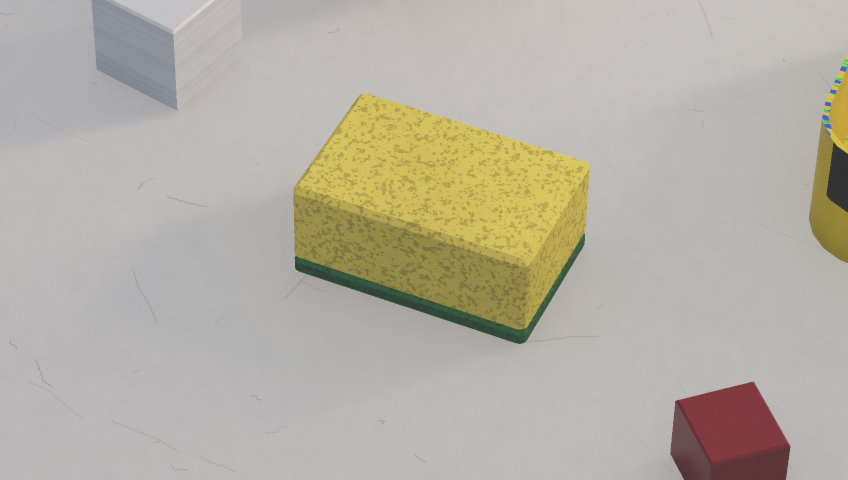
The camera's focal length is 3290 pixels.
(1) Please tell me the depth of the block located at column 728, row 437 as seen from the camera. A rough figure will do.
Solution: The camera is 1066 mm from the block located at column 728, row 437.
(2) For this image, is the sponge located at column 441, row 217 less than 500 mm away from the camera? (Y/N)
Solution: N
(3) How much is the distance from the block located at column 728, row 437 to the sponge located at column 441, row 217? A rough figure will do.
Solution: 129 mm or so.
